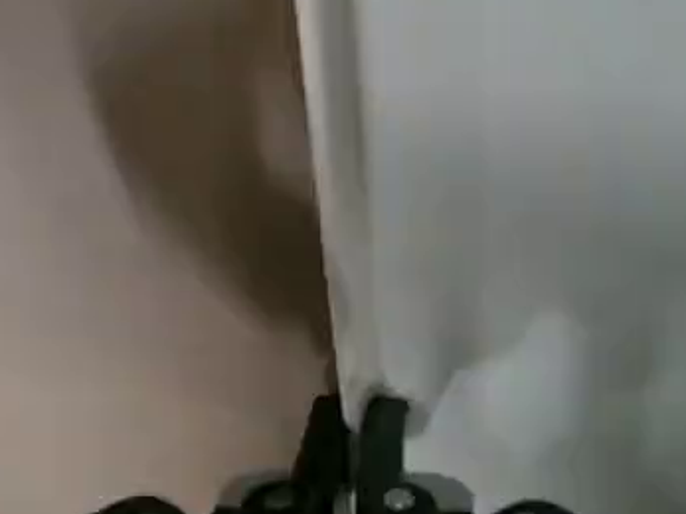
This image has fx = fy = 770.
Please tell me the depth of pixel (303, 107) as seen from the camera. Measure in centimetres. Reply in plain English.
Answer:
It's about 12.2 centimetres away.
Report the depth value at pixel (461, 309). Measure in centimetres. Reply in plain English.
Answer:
The depth is 14.9 centimetres.
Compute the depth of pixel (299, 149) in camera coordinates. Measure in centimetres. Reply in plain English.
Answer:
It's about 12.7 centimetres away.
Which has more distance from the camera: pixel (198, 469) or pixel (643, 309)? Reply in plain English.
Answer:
Probably pixel (198, 469).
